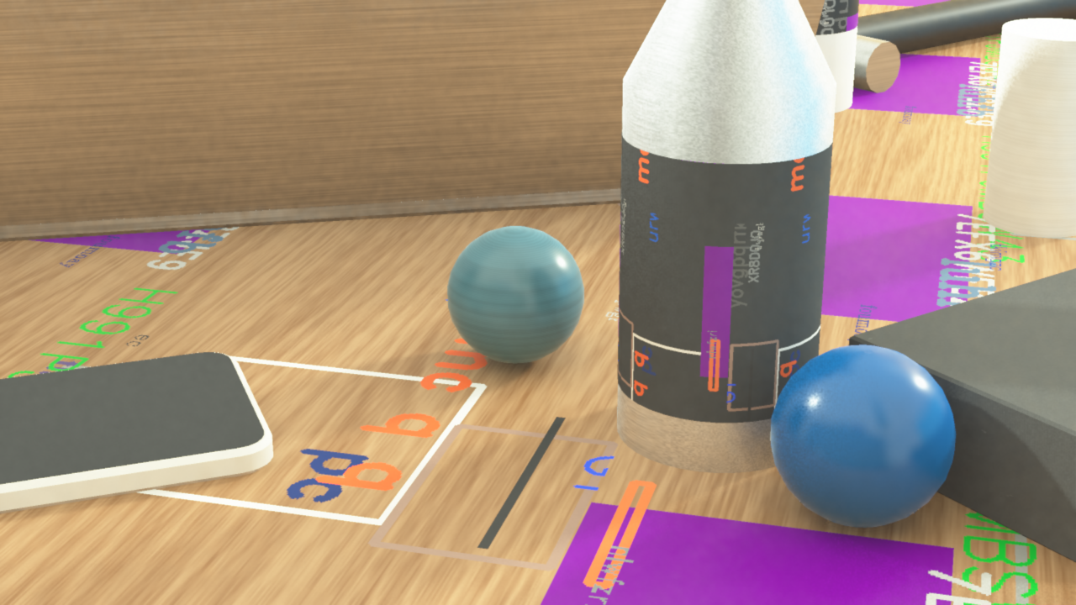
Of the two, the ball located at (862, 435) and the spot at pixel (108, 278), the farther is the spot at pixel (108, 278).
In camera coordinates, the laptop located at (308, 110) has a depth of 59.4 cm.
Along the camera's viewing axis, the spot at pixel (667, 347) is 42.5 cm out.
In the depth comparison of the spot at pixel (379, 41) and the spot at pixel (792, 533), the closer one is the spot at pixel (792, 533).
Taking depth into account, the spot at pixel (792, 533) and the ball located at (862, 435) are 3.7 cm apart.
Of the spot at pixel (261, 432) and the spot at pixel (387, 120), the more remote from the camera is the spot at pixel (387, 120).
